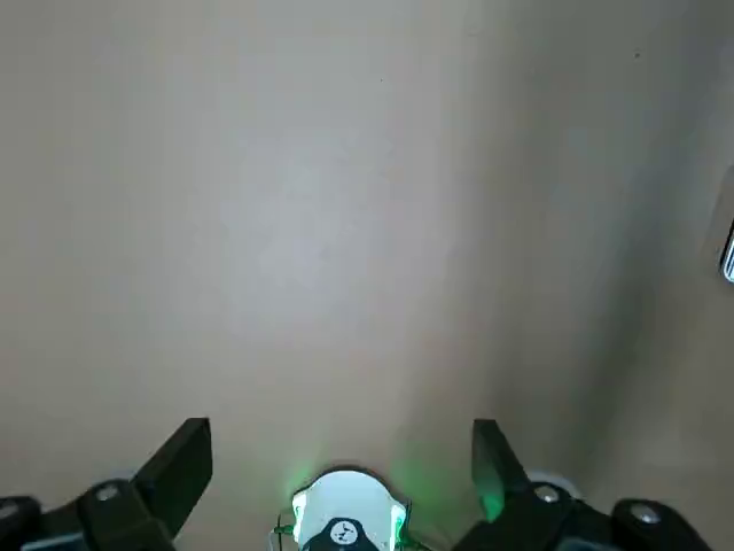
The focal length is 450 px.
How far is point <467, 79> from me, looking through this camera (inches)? 21.1 inches from the camera.
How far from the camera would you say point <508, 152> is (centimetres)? About 55.8 centimetres from the camera.
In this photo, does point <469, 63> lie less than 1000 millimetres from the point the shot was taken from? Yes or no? Yes.
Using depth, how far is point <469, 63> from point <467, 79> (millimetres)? Somewhere around 18 millimetres.
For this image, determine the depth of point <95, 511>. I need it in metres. The camera is 0.091 metres from point <95, 511>.
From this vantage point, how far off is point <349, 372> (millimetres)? About 670 millimetres from the camera.
